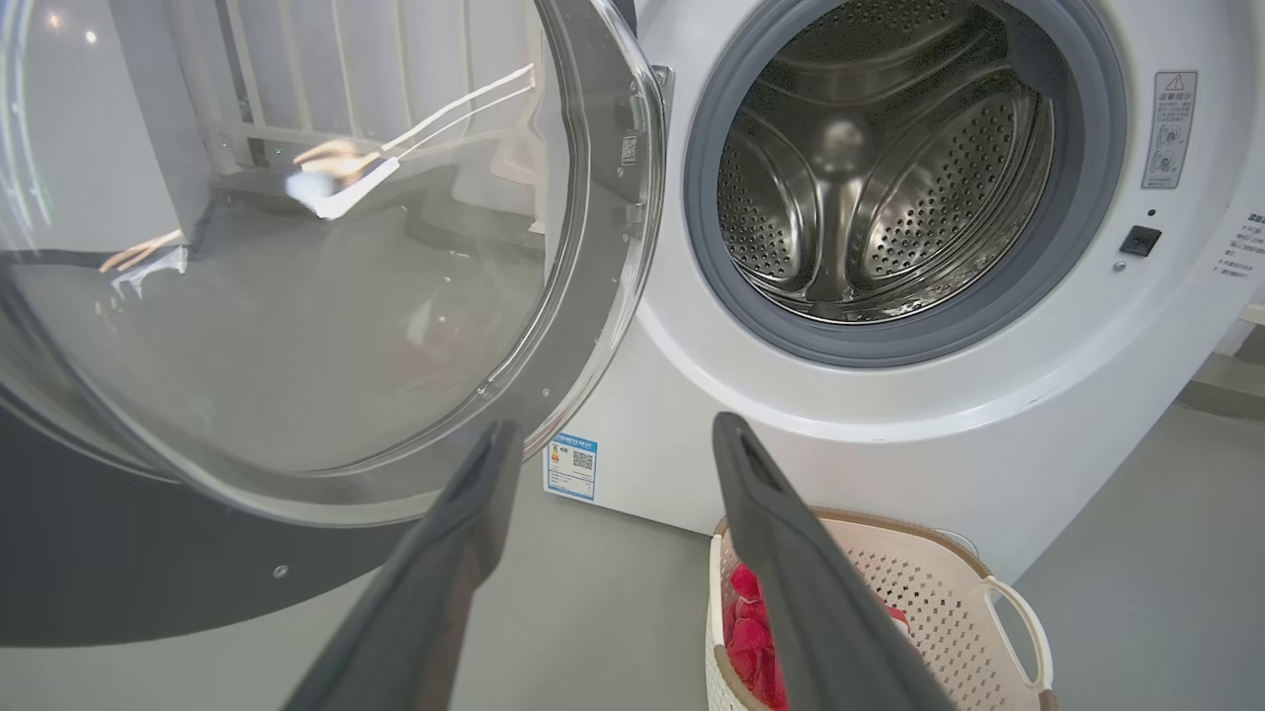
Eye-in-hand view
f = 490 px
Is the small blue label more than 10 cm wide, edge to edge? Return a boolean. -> False
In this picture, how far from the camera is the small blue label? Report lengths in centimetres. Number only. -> 59.0
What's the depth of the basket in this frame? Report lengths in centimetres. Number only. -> 50.8
